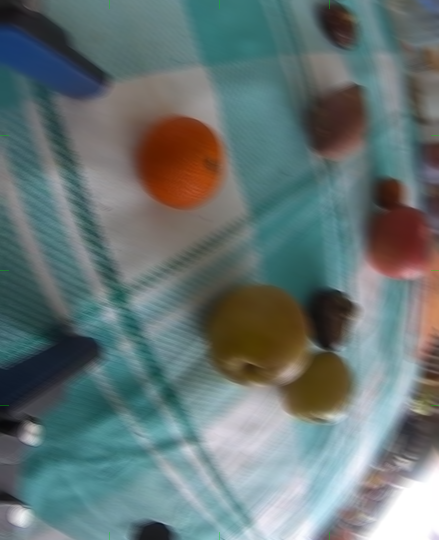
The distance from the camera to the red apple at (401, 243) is 0.257 m.
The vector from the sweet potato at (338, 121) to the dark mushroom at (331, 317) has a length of 0.127 m.
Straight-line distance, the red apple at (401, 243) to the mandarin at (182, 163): 0.228 m.
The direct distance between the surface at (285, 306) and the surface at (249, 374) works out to 0.036 m.
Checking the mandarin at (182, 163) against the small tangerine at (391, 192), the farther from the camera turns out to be the small tangerine.
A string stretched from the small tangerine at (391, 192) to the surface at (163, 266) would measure 0.249 m.
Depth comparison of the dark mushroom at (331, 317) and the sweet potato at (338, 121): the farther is the dark mushroom.
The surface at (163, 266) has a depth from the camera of 0.136 m.
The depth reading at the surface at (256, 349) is 0.136 m.
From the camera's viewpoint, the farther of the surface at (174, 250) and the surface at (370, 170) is the surface at (370, 170).
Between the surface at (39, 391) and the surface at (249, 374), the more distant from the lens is the surface at (249, 374).
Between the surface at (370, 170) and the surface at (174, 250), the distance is 0.227 m.
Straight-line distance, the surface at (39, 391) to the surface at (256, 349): 0.087 m.
